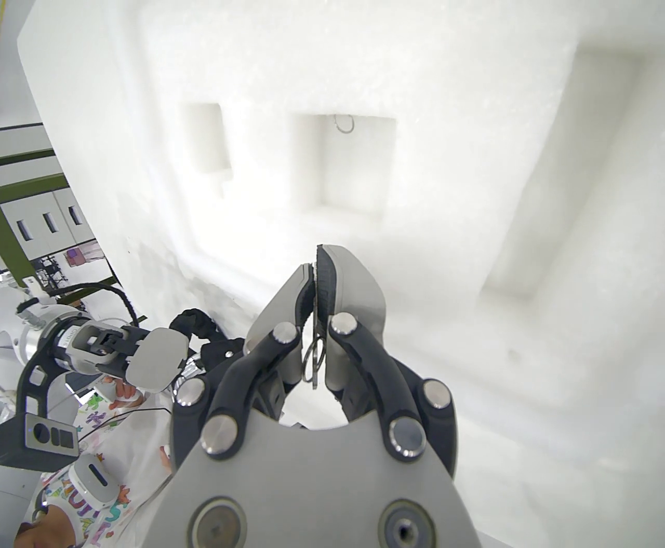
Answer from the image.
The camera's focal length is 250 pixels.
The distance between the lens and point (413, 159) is 0.093 m.
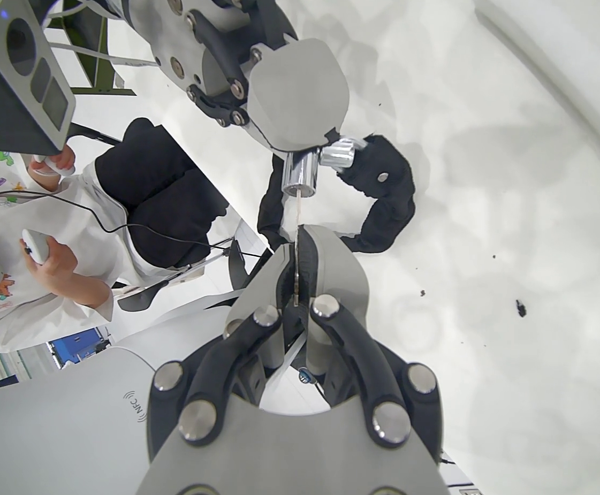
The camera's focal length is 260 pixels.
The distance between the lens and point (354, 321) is 0.078 m.
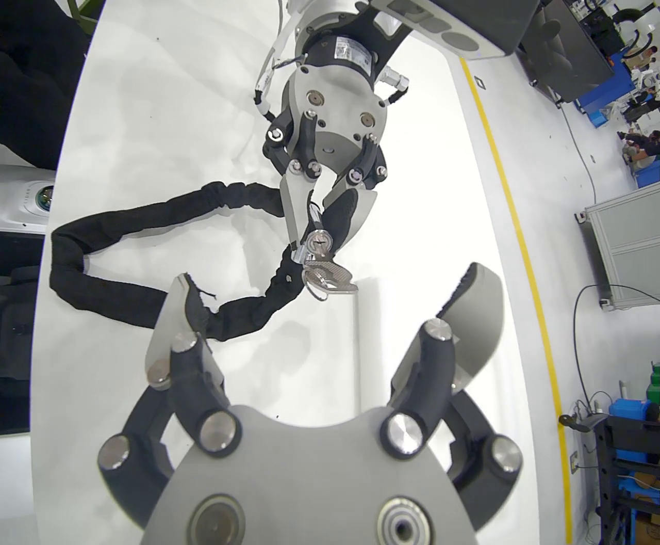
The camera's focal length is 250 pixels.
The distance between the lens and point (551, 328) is 1.655 m.
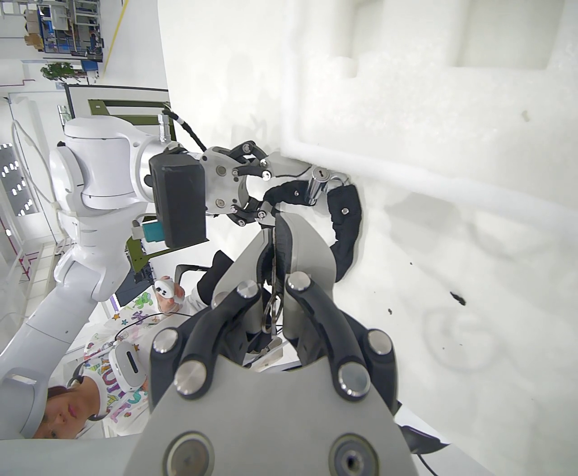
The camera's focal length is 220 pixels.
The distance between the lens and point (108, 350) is 0.725 m.
